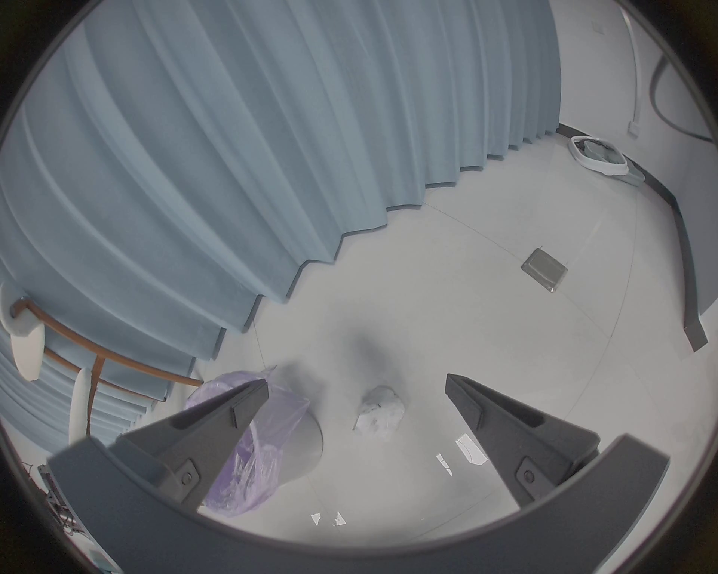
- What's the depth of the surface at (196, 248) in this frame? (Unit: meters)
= 0.436
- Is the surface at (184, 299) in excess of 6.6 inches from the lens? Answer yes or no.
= yes
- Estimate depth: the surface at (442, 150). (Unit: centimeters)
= 58.2
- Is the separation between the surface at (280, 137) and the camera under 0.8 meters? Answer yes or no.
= yes
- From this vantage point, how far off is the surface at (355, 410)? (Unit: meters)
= 0.398
